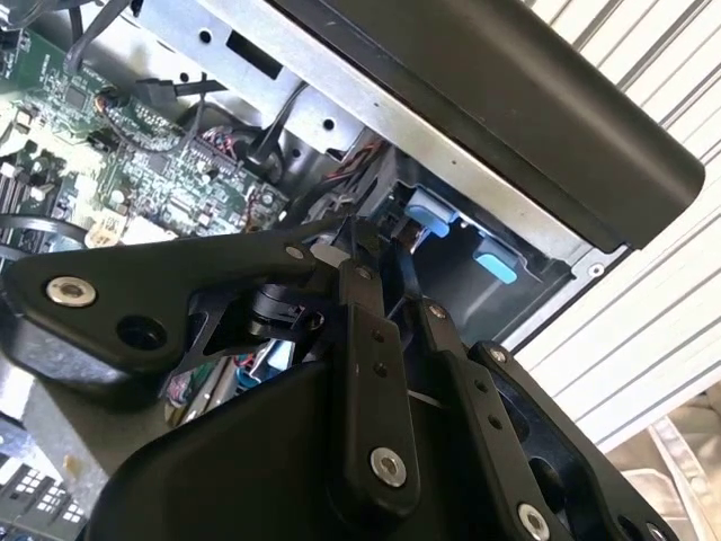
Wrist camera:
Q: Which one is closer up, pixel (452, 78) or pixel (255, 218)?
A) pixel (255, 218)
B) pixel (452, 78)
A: B
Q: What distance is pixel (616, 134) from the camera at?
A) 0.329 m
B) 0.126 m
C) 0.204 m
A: B
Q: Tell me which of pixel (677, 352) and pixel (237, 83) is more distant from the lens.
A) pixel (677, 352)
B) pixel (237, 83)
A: A
